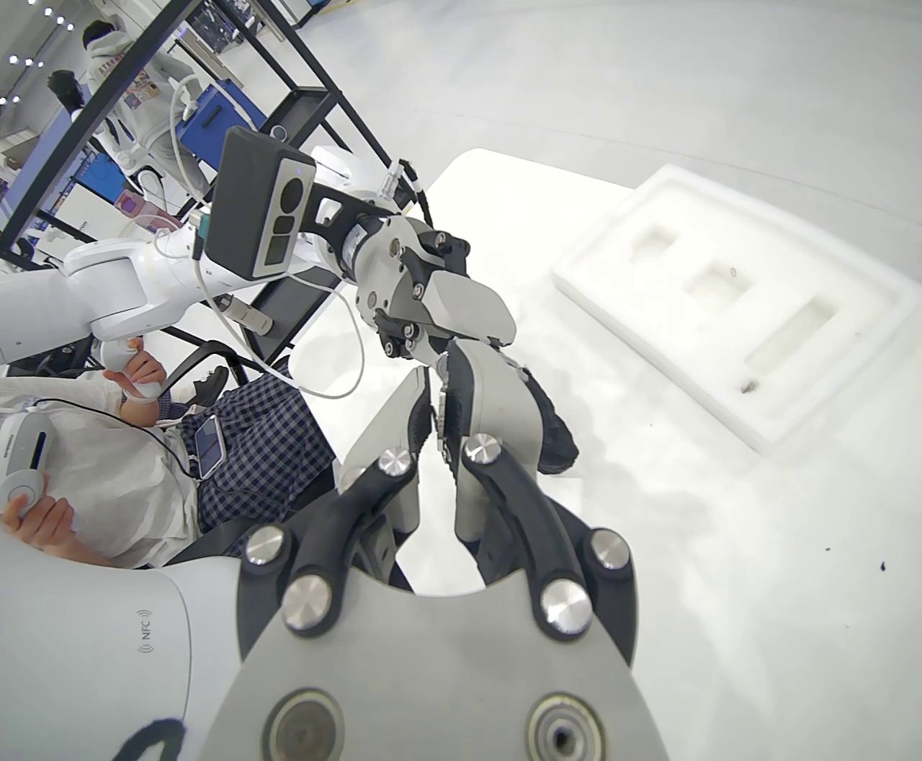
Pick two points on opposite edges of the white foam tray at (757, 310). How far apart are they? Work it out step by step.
Actual size ≈ 21.0 cm
Edge pixels: (664, 372), (792, 216)
Size in pixels = √((792 - 664)² + (372 - 216)²) = 202 px
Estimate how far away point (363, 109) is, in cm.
264.9
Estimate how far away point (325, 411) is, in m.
0.62
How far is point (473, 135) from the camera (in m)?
1.77
